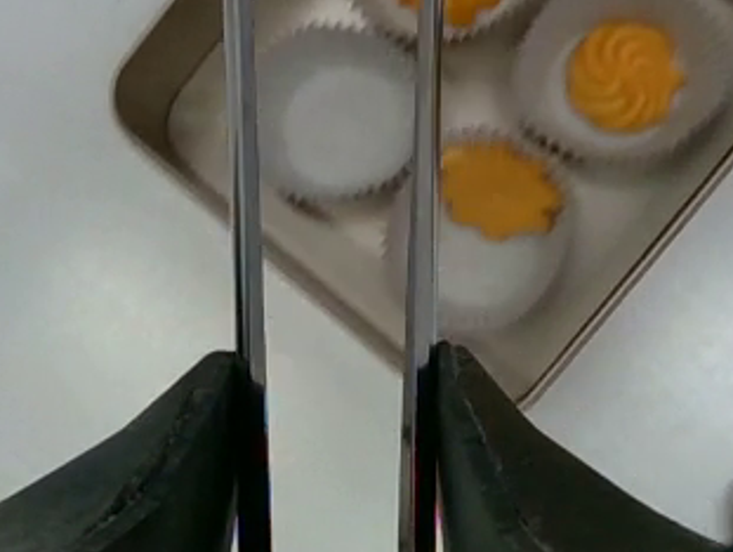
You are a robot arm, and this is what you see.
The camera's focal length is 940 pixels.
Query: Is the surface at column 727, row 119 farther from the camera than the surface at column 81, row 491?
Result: Yes
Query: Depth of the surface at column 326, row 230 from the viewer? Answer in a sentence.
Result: The distance from the camera to the surface at column 326, row 230 is 367 mm.
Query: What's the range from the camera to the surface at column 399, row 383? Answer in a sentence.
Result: The depth of the surface at column 399, row 383 is 361 mm.
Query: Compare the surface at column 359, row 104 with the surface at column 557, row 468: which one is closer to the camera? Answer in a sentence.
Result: In the depth comparison of the surface at column 359, row 104 and the surface at column 557, row 468, the closer one is the surface at column 557, row 468.
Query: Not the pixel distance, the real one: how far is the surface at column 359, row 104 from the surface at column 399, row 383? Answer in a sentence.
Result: Measured point to point, the surface at column 359, row 104 and the surface at column 399, row 383 are 108 mm apart.
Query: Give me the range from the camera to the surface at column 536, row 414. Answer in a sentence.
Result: The camera's distance to the surface at column 536, row 414 comes out to 351 mm.
